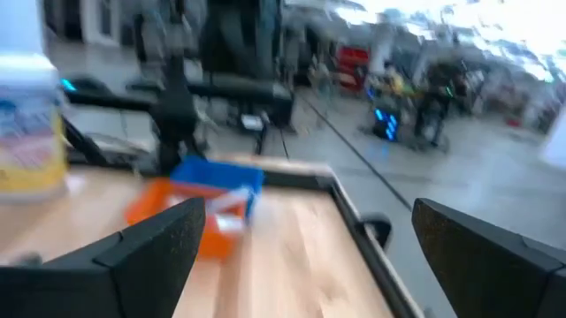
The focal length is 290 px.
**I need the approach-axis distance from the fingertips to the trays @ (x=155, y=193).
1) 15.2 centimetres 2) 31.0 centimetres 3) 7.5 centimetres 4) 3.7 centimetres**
2

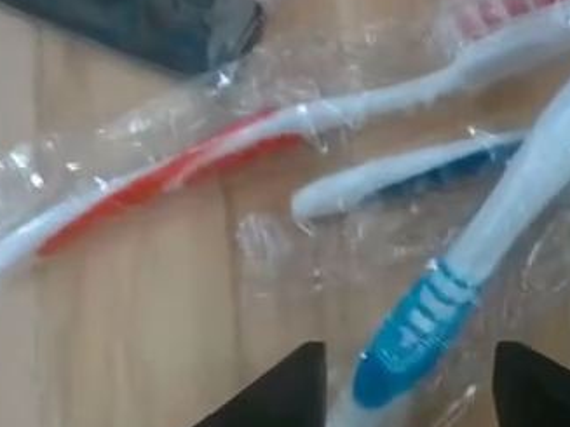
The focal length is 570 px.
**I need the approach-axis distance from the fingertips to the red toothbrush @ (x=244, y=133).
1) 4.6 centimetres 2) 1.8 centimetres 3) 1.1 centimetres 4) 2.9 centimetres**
1

